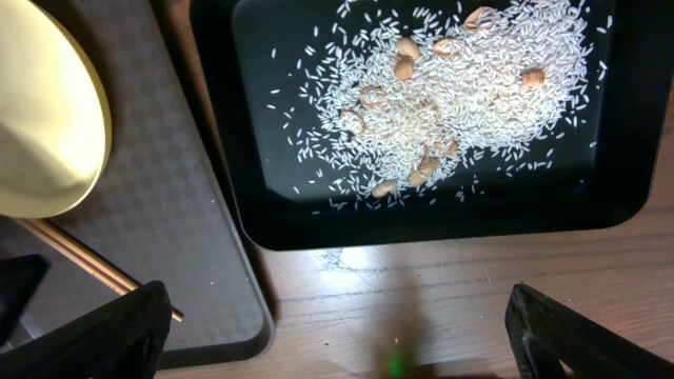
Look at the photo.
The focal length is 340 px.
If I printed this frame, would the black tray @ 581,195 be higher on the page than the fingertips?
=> Yes.
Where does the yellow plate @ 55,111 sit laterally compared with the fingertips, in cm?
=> Close to 23cm to the left.
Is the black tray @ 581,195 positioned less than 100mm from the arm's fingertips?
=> no
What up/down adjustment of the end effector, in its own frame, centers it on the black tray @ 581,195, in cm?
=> It's 4cm down in the gripper's frame.
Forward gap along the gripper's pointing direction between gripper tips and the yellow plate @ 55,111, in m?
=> The yellow plate @ 55,111: 0.20m.
